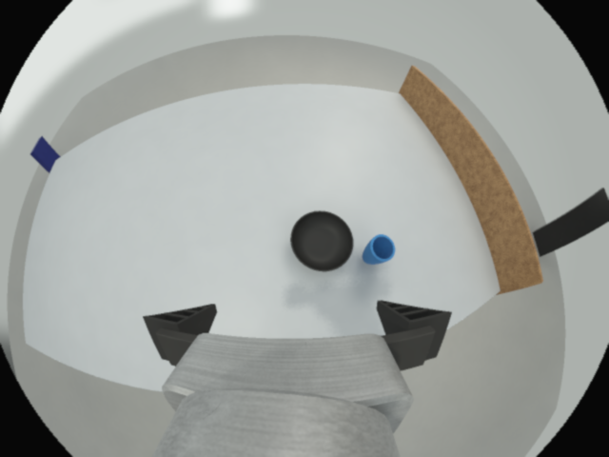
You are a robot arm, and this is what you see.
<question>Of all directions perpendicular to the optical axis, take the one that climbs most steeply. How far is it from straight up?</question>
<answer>67 degrees</answer>
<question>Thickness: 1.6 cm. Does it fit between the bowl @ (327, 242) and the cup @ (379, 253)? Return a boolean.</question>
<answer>true</answer>
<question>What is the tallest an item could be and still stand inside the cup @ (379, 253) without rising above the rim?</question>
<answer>6.4 cm</answer>
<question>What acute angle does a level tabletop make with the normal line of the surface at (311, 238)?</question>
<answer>89 degrees</answer>
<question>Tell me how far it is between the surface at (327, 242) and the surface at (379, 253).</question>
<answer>10.8 cm</answer>
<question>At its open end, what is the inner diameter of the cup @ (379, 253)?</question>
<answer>4.2 cm</answer>
